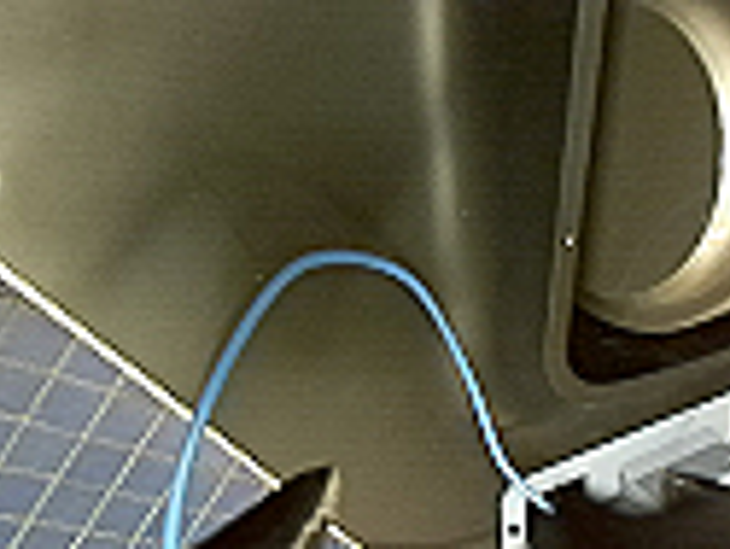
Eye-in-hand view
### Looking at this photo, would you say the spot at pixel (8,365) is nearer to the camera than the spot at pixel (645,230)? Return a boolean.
False

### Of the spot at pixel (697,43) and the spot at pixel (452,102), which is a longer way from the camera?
I'd go with the spot at pixel (452,102).

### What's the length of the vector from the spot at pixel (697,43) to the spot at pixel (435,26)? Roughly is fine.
Straight line: 8 centimetres.

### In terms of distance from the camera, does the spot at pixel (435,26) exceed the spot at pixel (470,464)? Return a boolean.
False

